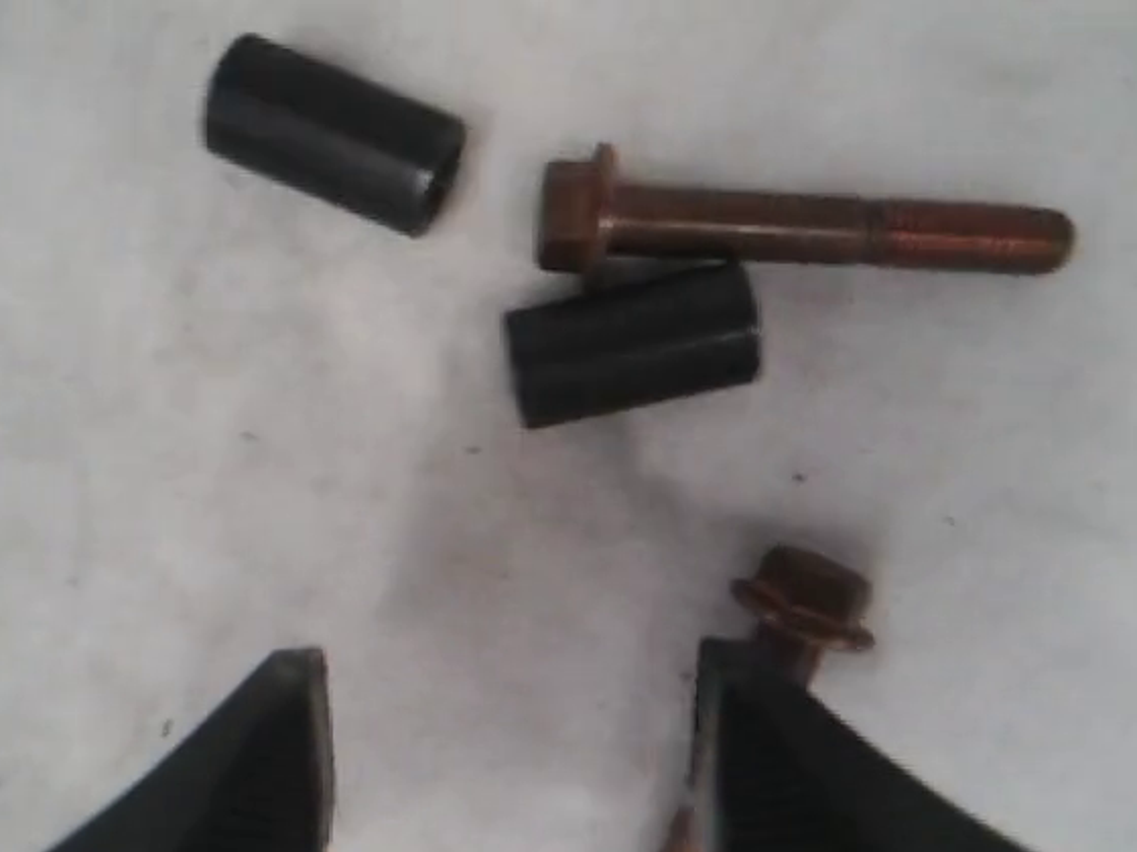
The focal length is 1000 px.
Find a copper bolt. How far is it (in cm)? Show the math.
Location: (803, 224)
Edges: (541, 209), (1058, 212)
Size in pixels = sqrt((1058 - 541)^2 + (212 - 209)^2) = 517 px
Real size ≈ 7.2 cm
Distance from the camera = focal length * real size / size in pixels = 1000 * 7.2 / 517 = 13.9 cm
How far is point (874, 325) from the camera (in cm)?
14.7
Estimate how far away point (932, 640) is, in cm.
14.8
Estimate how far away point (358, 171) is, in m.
0.136
